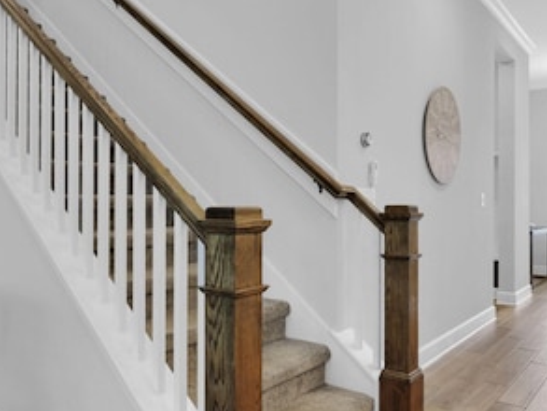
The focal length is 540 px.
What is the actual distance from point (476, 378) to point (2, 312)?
2661 millimetres

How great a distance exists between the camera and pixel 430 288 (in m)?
3.62

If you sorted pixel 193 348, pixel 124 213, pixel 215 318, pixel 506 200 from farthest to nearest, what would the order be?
pixel 506 200 → pixel 193 348 → pixel 124 213 → pixel 215 318

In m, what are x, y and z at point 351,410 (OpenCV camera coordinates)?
(0.34, 0.89, 2.35)

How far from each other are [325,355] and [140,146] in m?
1.44

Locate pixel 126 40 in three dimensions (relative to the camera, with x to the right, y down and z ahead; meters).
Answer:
(-0.95, -1.06, 3.46)

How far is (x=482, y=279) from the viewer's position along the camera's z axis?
4.58 metres

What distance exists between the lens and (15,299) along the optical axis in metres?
2.27

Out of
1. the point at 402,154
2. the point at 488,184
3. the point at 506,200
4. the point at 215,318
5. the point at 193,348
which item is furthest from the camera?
the point at 506,200

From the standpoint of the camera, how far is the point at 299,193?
9.06 feet

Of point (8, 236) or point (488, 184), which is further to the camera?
point (488, 184)

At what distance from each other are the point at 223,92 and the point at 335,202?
2.64 ft

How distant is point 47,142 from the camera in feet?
7.25

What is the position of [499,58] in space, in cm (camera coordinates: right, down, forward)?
(235, -153, 560)

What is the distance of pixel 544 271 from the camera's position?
793cm

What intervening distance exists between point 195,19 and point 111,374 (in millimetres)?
2121

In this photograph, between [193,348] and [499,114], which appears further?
[499,114]

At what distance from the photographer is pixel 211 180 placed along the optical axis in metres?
3.05

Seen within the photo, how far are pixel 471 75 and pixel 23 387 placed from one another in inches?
154

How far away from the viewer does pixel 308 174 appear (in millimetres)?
2593

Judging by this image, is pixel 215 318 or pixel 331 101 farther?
pixel 331 101

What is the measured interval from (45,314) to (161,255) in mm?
726

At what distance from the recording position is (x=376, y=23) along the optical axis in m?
3.04
